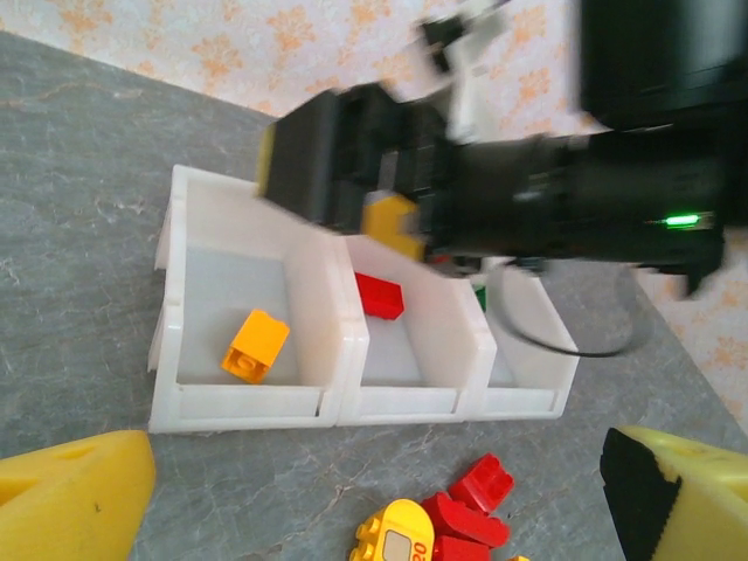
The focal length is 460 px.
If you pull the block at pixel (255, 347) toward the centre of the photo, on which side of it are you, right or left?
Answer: right
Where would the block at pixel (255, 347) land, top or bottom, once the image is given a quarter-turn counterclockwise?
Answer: bottom
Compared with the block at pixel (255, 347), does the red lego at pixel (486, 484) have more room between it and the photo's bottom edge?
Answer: no
